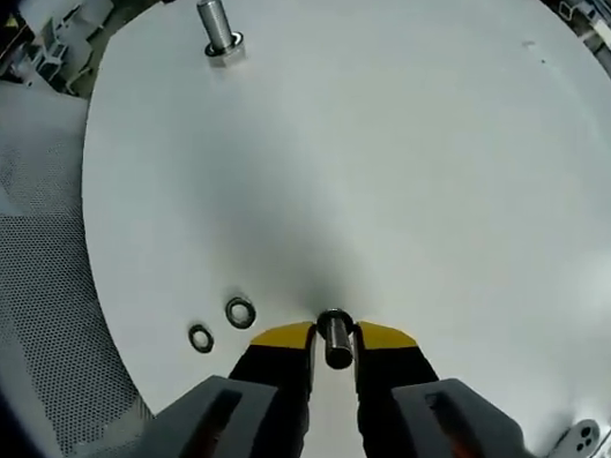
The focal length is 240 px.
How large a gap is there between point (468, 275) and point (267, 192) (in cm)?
14.5

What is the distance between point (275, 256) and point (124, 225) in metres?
0.134

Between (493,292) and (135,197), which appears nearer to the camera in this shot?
(493,292)

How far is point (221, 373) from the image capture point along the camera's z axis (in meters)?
0.138

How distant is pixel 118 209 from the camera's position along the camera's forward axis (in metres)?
0.165

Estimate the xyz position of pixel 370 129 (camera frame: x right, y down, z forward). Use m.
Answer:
(0.045, -0.070, 0.157)

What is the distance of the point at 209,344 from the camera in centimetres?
14.0

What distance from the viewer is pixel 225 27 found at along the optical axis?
137 mm

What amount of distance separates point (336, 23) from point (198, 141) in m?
0.181

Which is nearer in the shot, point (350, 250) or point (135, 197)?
point (350, 250)

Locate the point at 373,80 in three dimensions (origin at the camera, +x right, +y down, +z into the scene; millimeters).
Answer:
(53, -120, 165)

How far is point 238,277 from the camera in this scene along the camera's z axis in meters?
0.148

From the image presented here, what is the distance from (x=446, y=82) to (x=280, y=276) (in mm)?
210

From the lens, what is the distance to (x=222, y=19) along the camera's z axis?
12.8cm

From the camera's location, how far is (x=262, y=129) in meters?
0.164

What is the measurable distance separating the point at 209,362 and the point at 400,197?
6.64 inches

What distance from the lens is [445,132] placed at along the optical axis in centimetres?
15.3

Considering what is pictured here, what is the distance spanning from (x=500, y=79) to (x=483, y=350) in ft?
0.862

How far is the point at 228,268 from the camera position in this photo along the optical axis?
0.149 metres

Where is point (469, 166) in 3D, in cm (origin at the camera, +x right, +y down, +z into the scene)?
(12.1, -4.5, 14.7)

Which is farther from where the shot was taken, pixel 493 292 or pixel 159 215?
pixel 159 215
